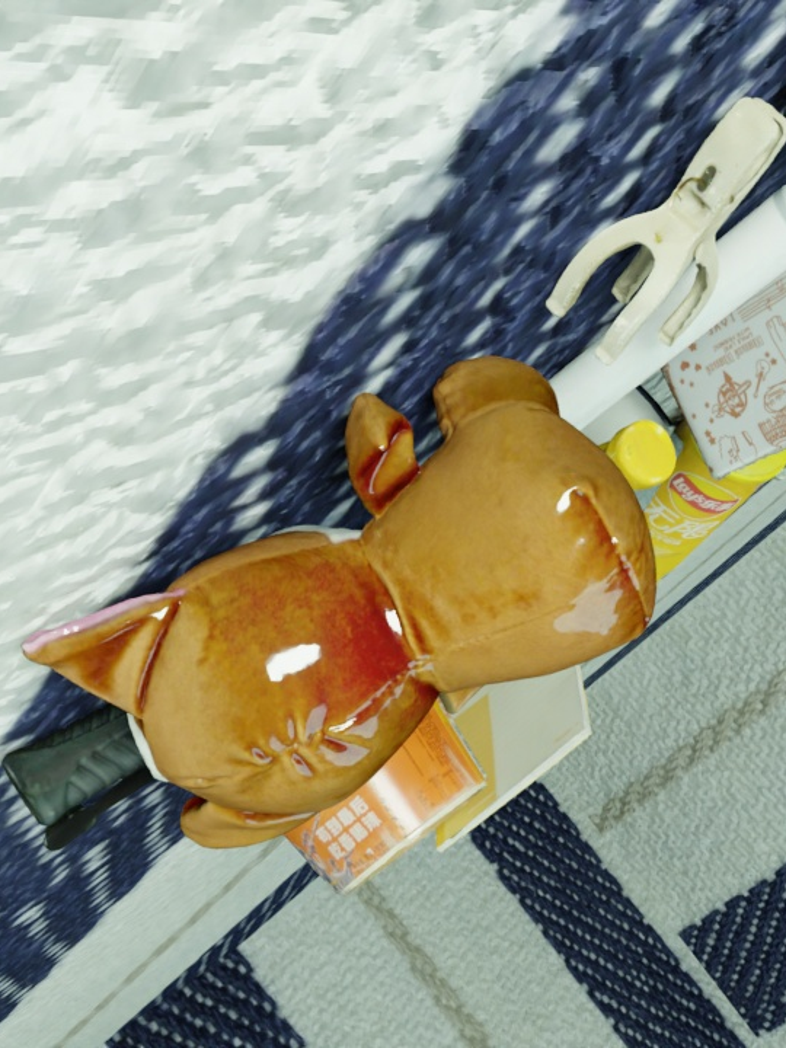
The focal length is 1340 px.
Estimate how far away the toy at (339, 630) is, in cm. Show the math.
Edge pixels: (151, 774), (599, 446)
Real size ≈ 19.6 cm
Size in pixels = √((599 - 151)² + (774 - 446)²) = 555 px
Depth = focal length × real size / size in pixels = 1340 × 19.6 / 555 = 47.3 cm
